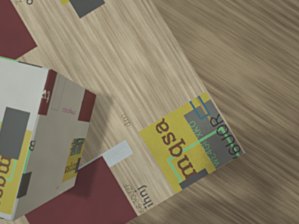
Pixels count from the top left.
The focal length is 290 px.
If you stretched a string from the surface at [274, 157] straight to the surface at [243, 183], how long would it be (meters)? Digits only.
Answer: 0.030
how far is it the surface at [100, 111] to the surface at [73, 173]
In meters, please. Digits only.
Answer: 0.052
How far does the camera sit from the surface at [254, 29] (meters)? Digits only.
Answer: 0.223
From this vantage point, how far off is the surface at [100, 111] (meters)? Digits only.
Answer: 0.222
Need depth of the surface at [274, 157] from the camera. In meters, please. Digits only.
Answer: 0.214
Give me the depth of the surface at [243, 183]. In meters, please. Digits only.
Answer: 0.214
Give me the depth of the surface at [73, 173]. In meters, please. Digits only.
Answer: 0.207
